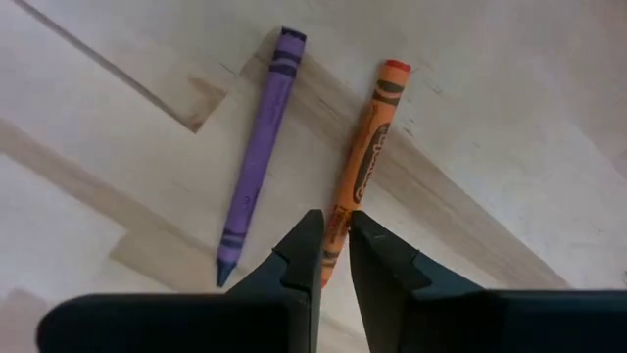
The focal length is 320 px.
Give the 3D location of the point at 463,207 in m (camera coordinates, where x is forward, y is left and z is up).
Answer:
(0.120, -0.058, -0.012)

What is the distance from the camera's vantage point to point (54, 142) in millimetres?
103

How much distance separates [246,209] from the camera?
11.1 centimetres

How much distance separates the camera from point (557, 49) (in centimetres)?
10.7

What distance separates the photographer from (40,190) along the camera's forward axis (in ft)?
0.351

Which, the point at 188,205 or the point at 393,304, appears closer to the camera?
the point at 393,304

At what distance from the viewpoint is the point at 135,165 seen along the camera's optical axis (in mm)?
107

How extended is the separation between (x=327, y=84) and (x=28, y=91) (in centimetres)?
9.4

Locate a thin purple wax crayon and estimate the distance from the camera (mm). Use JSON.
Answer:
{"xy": [257, 161], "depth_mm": 107}

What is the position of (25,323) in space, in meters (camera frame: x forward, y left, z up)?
(0.120, 0.109, -0.056)

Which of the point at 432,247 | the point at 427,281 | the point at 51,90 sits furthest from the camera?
the point at 432,247

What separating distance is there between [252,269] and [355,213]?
0.047 metres

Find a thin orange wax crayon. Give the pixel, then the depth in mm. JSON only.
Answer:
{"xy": [364, 160], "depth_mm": 105}

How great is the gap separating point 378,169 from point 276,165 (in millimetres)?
36

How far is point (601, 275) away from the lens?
0.438ft

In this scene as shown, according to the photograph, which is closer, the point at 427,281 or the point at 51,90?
the point at 427,281

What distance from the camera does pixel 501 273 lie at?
130 millimetres

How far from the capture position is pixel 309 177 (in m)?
0.113

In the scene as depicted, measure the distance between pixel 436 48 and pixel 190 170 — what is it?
0.301ft
